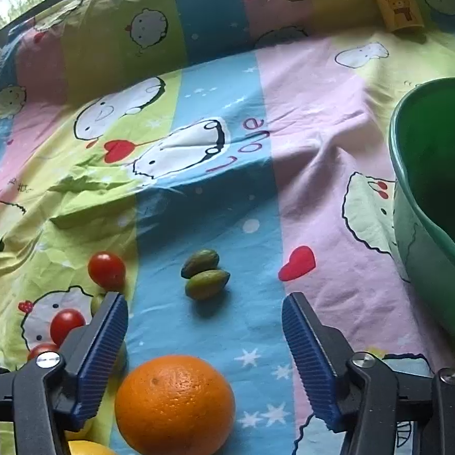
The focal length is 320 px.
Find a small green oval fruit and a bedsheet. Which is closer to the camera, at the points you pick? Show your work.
Small green oval fruit: pixel (205, 259), depth ≈ 22.0 cm
Bedsheet: pixel (214, 97), depth ≈ 38.5 cm
Compare the depths: 22.0 < 38.5
Closer: small green oval fruit
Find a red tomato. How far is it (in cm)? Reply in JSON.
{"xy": [105, 269], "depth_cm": 23.4}
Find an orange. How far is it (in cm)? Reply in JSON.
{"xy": [174, 403], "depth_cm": 12.6}
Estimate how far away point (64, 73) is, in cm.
53.2
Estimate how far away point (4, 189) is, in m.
0.39
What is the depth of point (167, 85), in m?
0.45
